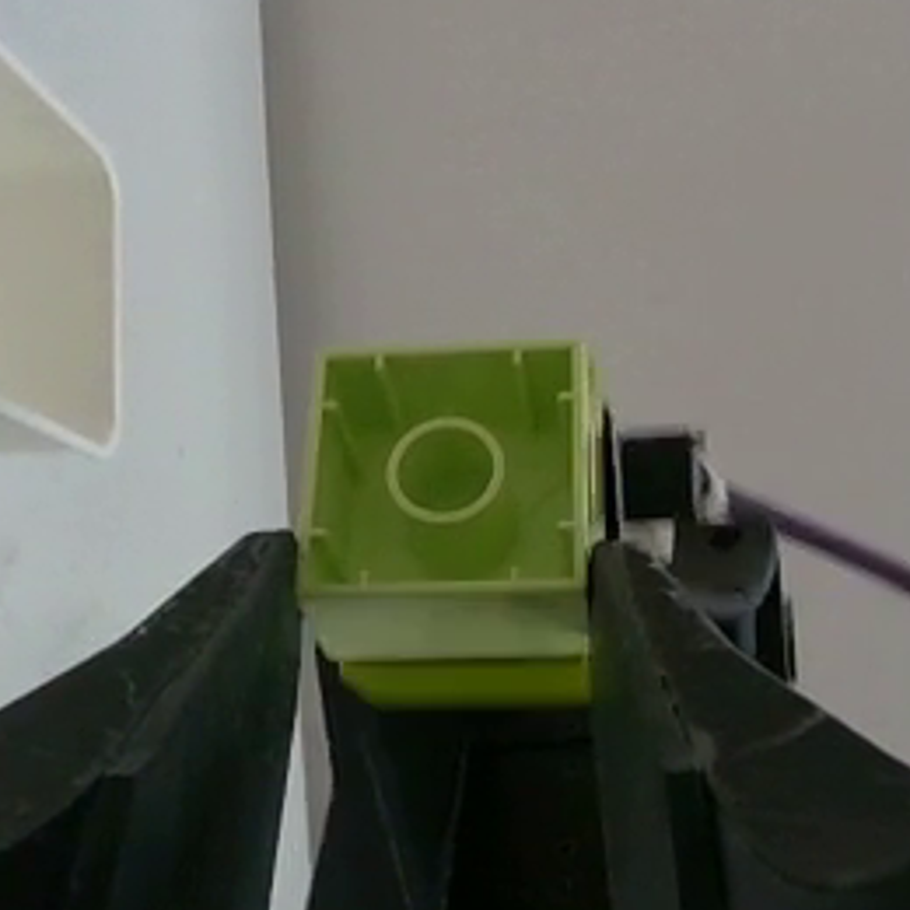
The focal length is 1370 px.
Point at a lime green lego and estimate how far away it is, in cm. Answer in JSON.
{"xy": [453, 526], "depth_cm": 15.5}
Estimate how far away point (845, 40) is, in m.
0.850
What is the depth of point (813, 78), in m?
0.848
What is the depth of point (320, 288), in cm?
86.0
